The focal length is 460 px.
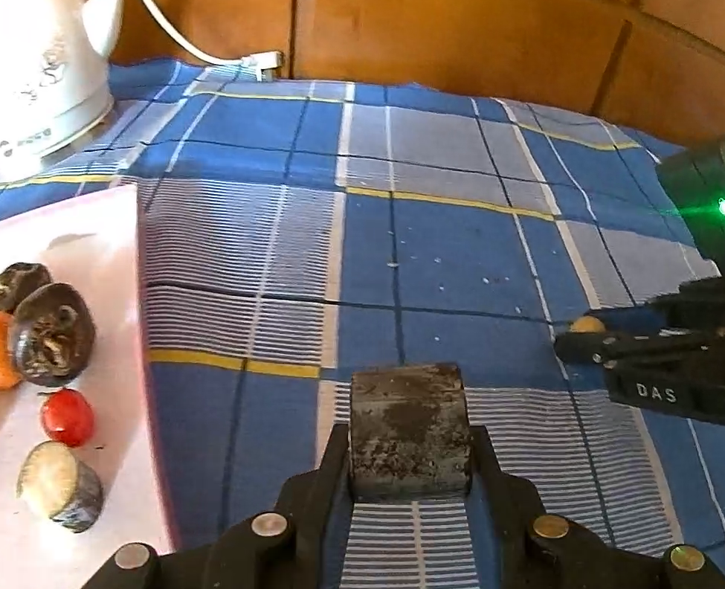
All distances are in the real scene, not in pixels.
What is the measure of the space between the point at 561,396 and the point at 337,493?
17.8 cm

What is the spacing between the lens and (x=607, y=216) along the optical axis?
349mm

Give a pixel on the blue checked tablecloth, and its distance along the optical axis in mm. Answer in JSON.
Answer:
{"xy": [448, 245], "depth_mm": 297}

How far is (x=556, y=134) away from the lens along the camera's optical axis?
44.6 cm

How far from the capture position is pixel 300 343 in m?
0.230

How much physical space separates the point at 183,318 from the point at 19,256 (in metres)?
0.145

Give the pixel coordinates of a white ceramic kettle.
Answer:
(27, 82)

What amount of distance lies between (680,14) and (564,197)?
35.7 cm

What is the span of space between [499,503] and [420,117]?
40.5 cm

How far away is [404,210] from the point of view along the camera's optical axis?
318mm

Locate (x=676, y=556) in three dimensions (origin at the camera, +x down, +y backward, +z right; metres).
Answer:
(0.044, -0.054, 0.052)

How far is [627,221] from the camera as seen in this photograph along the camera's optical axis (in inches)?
13.84

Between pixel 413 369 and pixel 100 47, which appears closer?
pixel 413 369

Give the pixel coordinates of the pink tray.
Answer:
(128,245)

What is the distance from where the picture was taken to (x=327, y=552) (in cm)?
7.0

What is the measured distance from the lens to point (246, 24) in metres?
0.437

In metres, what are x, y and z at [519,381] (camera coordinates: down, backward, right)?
(0.046, -0.228, 0.082)

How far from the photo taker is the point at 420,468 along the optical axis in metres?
0.095

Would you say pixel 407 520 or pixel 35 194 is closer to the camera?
pixel 407 520

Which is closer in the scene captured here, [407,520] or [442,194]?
[407,520]
